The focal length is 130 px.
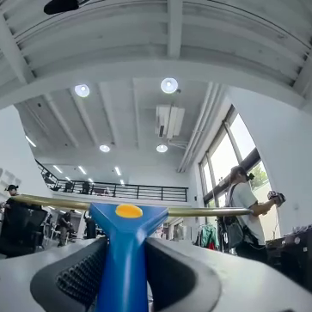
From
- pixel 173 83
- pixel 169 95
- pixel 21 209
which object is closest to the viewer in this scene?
pixel 21 209

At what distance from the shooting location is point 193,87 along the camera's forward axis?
16.399ft

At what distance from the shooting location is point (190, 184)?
710.8 centimetres

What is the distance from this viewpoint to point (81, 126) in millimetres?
6849

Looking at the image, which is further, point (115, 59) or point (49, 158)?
point (49, 158)

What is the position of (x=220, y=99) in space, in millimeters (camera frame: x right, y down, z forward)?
(2316, -2011, 4477)

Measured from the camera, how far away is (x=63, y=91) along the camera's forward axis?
5.006 m

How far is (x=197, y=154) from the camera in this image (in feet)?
21.449

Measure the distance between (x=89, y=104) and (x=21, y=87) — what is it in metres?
5.250

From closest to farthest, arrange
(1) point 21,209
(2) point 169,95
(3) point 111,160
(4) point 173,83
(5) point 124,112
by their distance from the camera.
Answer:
(1) point 21,209, (4) point 173,83, (2) point 169,95, (5) point 124,112, (3) point 111,160

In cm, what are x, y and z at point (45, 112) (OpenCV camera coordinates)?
(-572.0, -260.0, 530.6)

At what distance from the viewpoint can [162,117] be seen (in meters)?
5.601

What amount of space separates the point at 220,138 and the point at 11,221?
639.8cm

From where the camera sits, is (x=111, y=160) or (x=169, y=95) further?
(x=111, y=160)

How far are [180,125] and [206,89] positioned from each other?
1.929 metres

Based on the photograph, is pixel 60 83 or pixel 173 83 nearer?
pixel 60 83

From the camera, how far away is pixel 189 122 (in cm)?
635.1

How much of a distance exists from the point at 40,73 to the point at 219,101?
510.2 centimetres

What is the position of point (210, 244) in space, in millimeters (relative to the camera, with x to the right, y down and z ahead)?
(1967, 2872, 3795)

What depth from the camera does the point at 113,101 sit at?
5.900 meters

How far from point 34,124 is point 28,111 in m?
1.013

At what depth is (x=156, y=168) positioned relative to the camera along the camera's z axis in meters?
7.731

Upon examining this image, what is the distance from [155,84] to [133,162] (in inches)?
172.03
